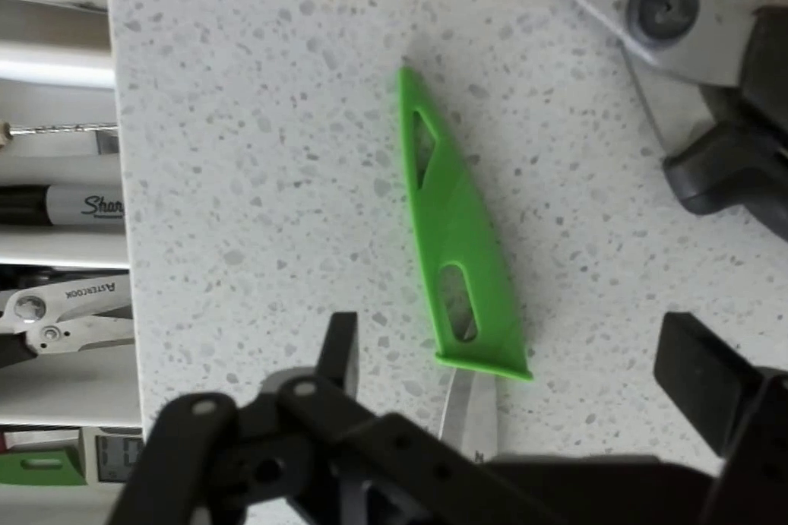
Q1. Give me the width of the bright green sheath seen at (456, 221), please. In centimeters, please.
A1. Somewhere near 2.5 cm.

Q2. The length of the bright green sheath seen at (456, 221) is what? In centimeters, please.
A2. It's about 8.4 cm long.

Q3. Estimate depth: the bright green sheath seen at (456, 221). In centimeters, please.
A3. Somewhere near 16.8 cm.

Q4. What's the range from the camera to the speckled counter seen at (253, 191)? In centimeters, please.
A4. Its depth is about 16.7 cm.

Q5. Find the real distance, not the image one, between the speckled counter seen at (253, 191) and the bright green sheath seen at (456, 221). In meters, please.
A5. Around 0.061 m.

